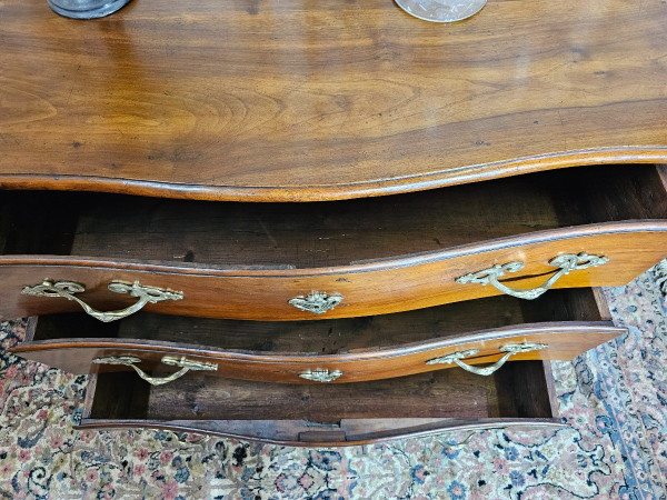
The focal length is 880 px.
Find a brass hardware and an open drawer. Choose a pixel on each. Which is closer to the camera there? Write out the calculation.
Brass hardware: at (113, 287), depth ≈ 126.0 cm
Open drawer: at (327, 342), depth ≈ 143.5 cm
Depths: 126.0 < 143.5
Answer: brass hardware
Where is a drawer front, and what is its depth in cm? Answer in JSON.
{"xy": [327, 367], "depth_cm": 139.1}
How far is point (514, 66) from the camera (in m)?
1.219
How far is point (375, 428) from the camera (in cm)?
145.7
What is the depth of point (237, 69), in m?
1.223
